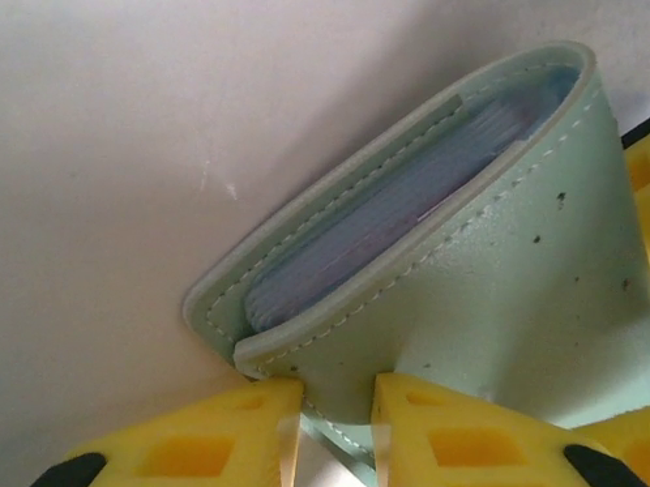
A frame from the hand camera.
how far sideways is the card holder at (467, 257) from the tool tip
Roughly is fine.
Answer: Probably 0.02 m to the right.
